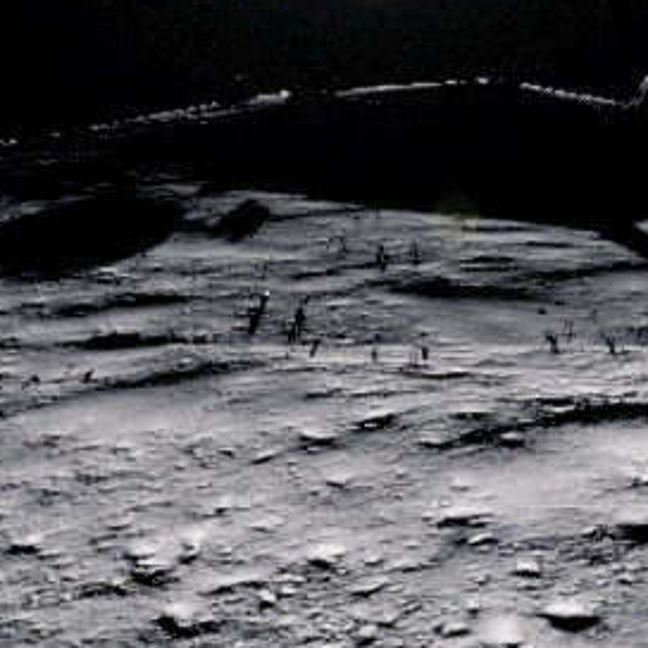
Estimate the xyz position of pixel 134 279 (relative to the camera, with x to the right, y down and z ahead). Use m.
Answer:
(-1.49, -0.35, 6.84)

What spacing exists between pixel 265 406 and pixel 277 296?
2690mm

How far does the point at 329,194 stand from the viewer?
36.8 ft

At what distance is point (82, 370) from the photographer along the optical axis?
4.52m

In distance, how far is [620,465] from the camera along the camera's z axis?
2.09 m

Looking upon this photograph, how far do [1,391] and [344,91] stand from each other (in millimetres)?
18120

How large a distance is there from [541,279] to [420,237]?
7.04 feet

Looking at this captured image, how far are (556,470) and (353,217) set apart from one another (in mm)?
7094

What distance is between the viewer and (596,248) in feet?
23.0

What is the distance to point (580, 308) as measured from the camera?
514cm

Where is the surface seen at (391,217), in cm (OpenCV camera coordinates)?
(86, -122, 893)

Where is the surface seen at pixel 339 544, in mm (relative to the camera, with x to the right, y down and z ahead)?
(53, 563, 1952)

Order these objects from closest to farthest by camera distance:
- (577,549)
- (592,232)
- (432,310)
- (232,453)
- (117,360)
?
(577,549)
(232,453)
(117,360)
(432,310)
(592,232)

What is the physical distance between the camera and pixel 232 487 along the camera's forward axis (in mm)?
2461

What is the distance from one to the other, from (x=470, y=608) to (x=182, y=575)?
0.75 meters

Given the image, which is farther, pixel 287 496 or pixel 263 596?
pixel 287 496

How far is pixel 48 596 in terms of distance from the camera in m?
1.98

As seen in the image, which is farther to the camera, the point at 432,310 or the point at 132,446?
the point at 432,310

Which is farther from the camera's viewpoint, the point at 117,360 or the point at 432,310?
the point at 432,310

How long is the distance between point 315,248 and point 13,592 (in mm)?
5905

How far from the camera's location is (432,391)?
10.4ft

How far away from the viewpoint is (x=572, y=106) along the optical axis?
60.6ft

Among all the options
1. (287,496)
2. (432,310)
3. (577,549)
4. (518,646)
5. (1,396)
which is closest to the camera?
(518,646)
